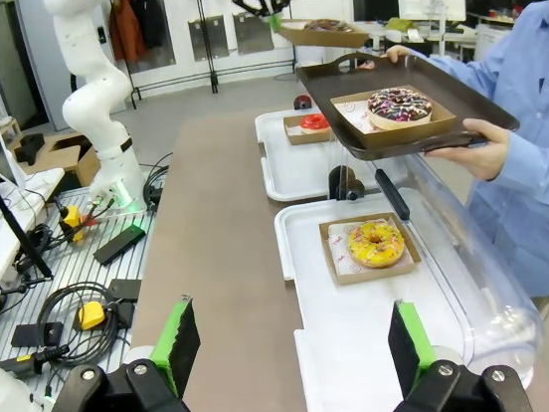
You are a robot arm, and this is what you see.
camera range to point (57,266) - 88.9cm
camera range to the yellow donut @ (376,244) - 57.8cm
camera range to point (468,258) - 34.4cm
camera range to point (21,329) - 69.1cm
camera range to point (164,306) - 56.9cm
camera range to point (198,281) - 60.9cm
